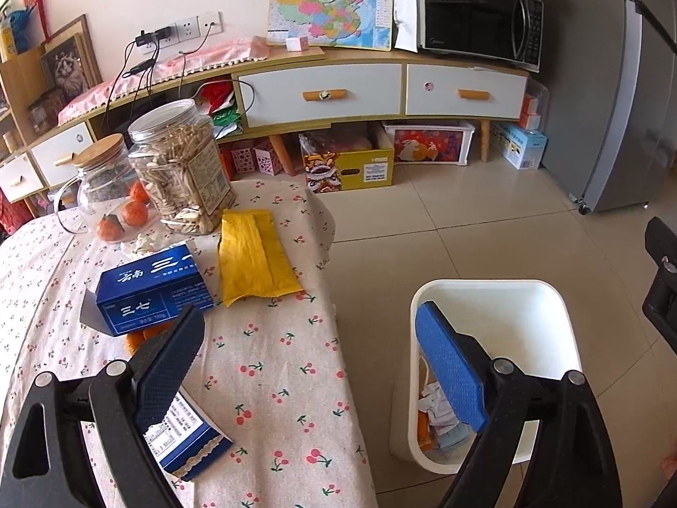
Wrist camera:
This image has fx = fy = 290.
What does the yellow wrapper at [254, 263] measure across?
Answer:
The width across the yellow wrapper at [254, 263] works out to 69 mm.
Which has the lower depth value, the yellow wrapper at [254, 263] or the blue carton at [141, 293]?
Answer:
In this photo, of the yellow wrapper at [254, 263] and the blue carton at [141, 293], the one closer to the camera is the blue carton.
